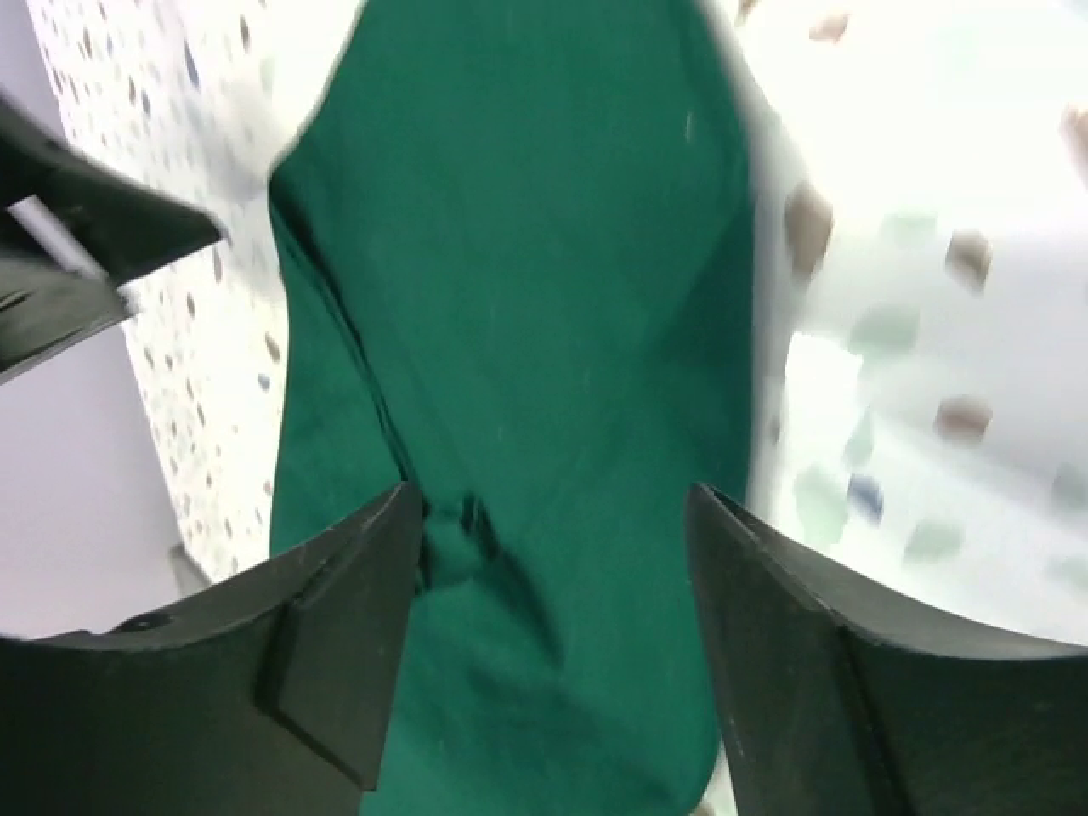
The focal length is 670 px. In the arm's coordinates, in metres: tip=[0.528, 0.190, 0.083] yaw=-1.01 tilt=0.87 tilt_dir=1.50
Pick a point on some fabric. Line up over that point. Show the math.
Fabric: pixel (512, 208)
Where the gripper would land: (709, 415)
Gap right in the picture: about -0.081 m
Gap up in the picture: about 0.051 m
Picture right, in the arm's axes = (cos(yaw), sin(yaw)) = (cos(-1.01), sin(-1.01)) = (0.532, -0.847)
Picture up, in the arm's axes = (-sin(yaw), cos(yaw)) = (0.847, 0.532)
Move = gap right * picture right + gap up * picture up = -0.081 * (0.532, -0.847) + 0.051 * (0.847, 0.532) = (0.000, 0.096) m
Target = tip + move = (0.528, 0.190) + (0.000, 0.096) = (0.528, 0.286) m
Distance to move = sqrt(0.000^2 + 0.096^2) = 0.096 m
Lined up already (within 0.02 m)? 0.096 >= 0.02, so no
